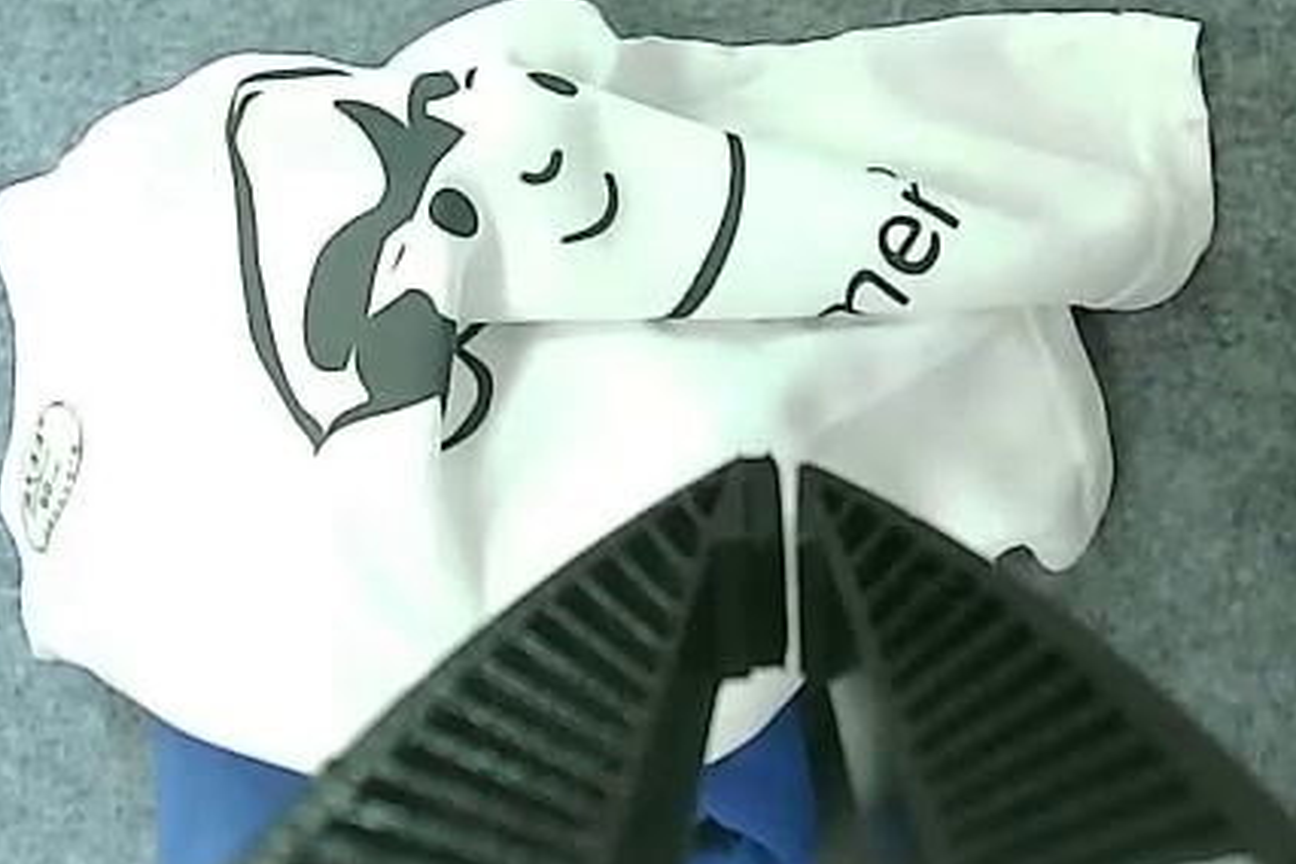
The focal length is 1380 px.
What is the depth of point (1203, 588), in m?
0.296
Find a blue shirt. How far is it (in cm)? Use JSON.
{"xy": [731, 844], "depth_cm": 24.1}
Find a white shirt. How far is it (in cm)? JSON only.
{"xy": [625, 327], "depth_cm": 25.7}
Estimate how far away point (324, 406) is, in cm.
24.9
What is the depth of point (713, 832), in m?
0.242
